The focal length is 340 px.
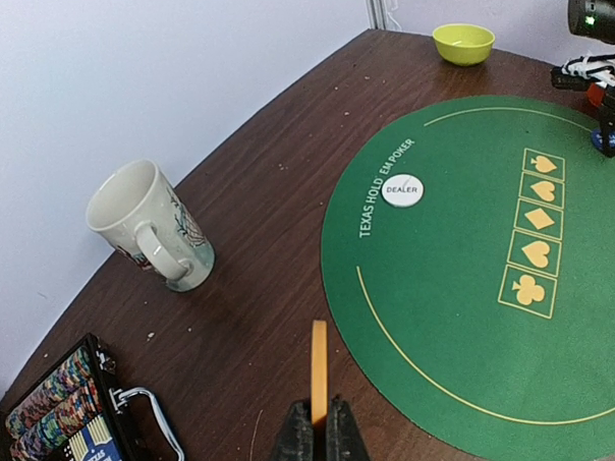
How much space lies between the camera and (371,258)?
1.117ft

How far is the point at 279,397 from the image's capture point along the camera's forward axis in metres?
0.28

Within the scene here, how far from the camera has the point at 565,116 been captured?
1.269ft

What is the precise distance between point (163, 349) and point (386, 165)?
0.34m

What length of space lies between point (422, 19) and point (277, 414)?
2.652 ft

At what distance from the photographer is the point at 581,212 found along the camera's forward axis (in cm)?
29.8

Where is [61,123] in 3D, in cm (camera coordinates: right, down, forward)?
(-31.4, -13.7, 34.6)

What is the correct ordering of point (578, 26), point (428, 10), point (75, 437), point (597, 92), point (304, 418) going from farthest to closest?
point (428, 10), point (597, 92), point (75, 437), point (578, 26), point (304, 418)

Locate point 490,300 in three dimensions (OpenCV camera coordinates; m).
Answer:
(0.167, 0.064, 0.279)

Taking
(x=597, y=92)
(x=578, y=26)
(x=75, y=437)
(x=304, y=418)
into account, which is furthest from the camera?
(x=597, y=92)

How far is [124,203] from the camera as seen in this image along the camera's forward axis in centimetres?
33.8

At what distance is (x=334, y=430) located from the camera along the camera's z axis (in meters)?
0.07

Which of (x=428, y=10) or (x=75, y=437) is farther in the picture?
(x=428, y=10)

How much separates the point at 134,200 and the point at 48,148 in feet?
0.52

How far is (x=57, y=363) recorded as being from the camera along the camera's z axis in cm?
31.9

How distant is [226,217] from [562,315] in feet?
1.31

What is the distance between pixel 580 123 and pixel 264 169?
1.550 feet

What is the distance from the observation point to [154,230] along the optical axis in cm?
29.2

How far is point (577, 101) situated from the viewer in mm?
401

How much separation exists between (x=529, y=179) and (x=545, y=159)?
1.88 inches

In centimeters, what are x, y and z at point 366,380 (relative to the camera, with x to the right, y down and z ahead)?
(5.0, 12.8, 27.2)

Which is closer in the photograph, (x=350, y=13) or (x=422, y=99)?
(x=422, y=99)
